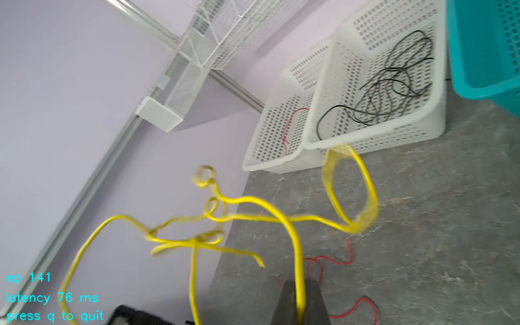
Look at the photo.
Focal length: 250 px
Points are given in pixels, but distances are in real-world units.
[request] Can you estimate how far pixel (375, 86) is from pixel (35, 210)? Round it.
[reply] approximately 83cm
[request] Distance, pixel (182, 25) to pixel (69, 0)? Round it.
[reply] approximately 30cm
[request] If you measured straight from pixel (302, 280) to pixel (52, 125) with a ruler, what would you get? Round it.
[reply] approximately 83cm
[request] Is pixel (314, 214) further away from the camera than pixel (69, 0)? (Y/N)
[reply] N
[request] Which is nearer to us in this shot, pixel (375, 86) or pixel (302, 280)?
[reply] pixel (302, 280)
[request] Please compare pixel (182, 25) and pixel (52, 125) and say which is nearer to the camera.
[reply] pixel (52, 125)
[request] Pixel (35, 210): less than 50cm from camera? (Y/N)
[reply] N
